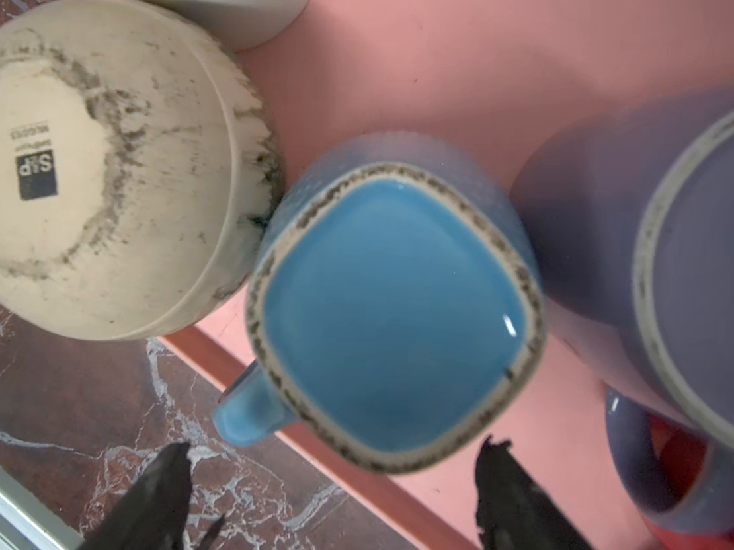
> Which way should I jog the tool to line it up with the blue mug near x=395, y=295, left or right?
The answer is right.
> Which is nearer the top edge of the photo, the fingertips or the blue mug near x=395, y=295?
The blue mug near x=395, y=295 is nearer the top of the photo than the fingertips.
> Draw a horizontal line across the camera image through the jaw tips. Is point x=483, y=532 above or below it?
Point x=483, y=532 appears below the jaw tips in the camera image.
